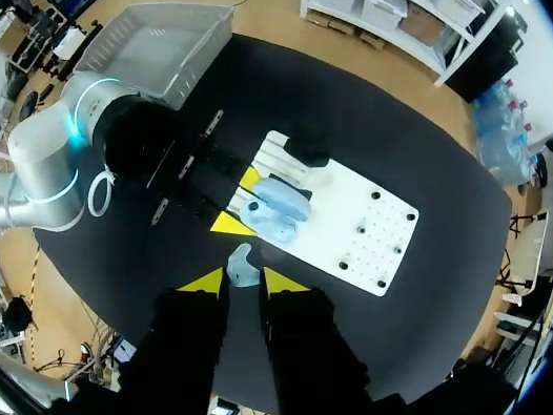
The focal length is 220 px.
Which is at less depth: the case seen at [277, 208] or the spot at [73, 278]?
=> case seen at [277, 208]
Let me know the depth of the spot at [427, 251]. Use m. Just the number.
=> 0.336
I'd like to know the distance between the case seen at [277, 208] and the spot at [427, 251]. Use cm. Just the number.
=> 33.7
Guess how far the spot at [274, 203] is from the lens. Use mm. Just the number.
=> 165
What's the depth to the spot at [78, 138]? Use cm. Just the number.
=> 20.2
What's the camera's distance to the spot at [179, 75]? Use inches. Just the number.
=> 11.0
